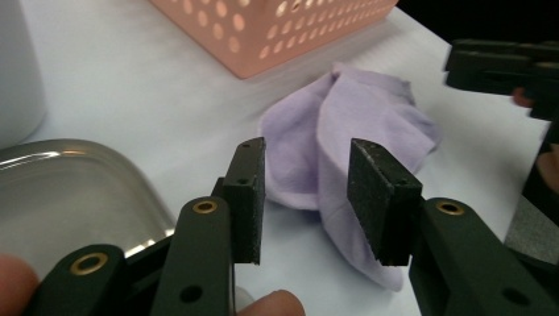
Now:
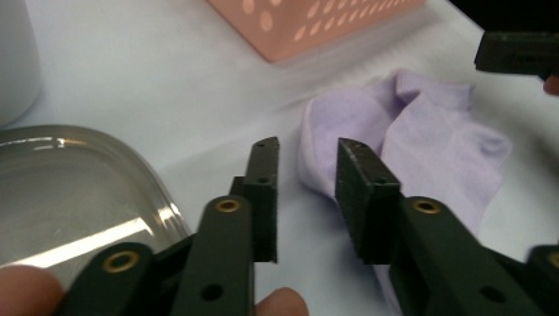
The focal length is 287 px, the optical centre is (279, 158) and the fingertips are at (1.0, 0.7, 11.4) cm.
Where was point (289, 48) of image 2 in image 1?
[256, 65]
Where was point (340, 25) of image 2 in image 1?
[302, 43]
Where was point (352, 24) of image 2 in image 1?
[314, 41]
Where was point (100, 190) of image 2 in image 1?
[100, 195]
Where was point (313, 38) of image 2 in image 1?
[278, 56]
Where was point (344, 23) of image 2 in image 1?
[306, 40]
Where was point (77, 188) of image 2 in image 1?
[78, 190]
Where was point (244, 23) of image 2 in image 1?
[216, 47]
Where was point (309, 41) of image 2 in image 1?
[274, 58]
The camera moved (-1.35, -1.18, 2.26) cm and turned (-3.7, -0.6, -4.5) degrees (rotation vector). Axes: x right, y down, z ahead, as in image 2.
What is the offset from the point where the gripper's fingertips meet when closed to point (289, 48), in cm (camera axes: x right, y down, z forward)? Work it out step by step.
Match in image 1: (256, 65)
Lens distortion: small
With the camera's turn undone = (256, 65) rotated by (3.7, 0.6, 4.5) degrees = (267, 43)
Shift in x = 267 - 289 = -22 px
Pixels from centre = 267 - 279 = -12 px
Depth = (focal length * move right - pixels from centre * move ahead) / shift = (287 * (-1.35) - (-12) * 2.26) / (-22) = (-387.45 - (-27.12)) / (-22) = -360.33 / (-22) = 16.4 cm
Right of the camera = (x - centre x) * depth / focal length = (289 - 279) * 16.4 / 287 = 0.6 cm
Down from the camera = (y - centre y) * depth / focal length = (48 - 158) * 16.4 / 287 = -6.3 cm
Offset = (right, down, depth) - fingertips = (0.6, -6.3, 16.4) - (1.0, 0.7, 11.4) = (-0.4, -7.0, 5.0) cm
Is that point where the fingertips would close? no
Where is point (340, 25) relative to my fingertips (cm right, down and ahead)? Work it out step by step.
Match in image 1: (302, 43)
Lens distortion: small
With the camera's turn undone = (302, 43) rotated by (3.7, 0.6, 4.5) degrees = (316, 23)
Shift in x = 316 - 340 = -24 px
Pixels from centre = 316 - 279 = 37 px
Depth = (focal length * move right - pixels from centre * move ahead) / shift = (287 * (-1.35) - 37 * 2.26) / (-24) = (-387.45 - 83.62) / (-24) = -471.07 / (-24) = 19.6 cm
Right of the camera = (x - centre x) * depth / focal length = (340 - 279) * 19.6 / 287 = 4.2 cm
Down from the camera = (y - centre y) * depth / focal length = (25 - 158) * 19.6 / 287 = -9.1 cm
Offset = (right, down, depth) - fingertips = (4.2, -9.1, 19.6) - (1.0, 0.7, 11.4) = (3.2, -9.8, 8.2) cm
Is that point where the fingertips would close? no
